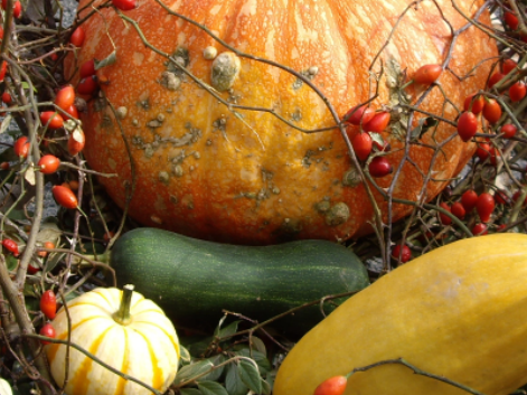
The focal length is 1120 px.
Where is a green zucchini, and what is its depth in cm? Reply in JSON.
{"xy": [235, 276], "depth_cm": 83.0}
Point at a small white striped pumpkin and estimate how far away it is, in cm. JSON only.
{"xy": [115, 348], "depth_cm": 74.9}
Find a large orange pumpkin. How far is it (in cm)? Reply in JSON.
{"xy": [259, 64], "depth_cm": 84.0}
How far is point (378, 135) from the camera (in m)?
0.837
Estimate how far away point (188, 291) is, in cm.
82.2
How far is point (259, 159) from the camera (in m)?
0.847
